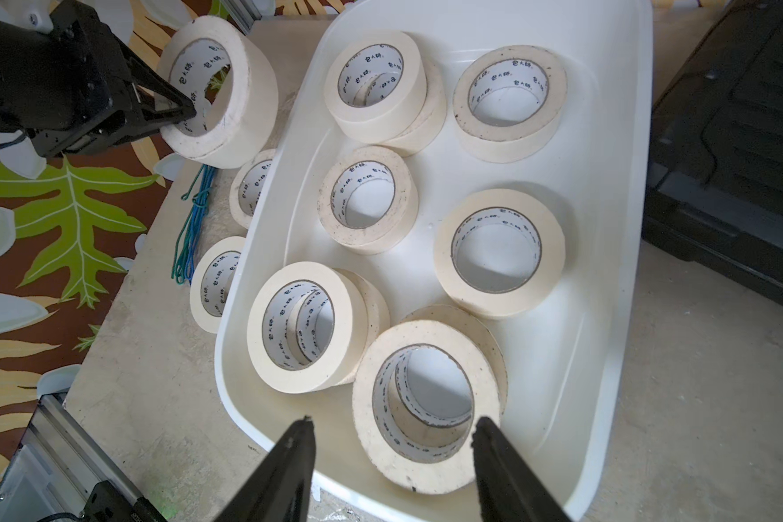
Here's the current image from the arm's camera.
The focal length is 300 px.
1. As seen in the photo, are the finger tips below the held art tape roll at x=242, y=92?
yes
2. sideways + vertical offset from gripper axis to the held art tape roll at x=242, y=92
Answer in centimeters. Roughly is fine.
left 13 cm, up 10 cm
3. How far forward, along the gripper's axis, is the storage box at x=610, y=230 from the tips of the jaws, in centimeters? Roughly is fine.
about 15 cm
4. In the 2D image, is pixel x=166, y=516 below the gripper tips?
yes
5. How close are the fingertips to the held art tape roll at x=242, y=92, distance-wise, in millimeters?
about 278 mm
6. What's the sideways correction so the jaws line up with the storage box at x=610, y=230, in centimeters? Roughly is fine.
right 17 cm
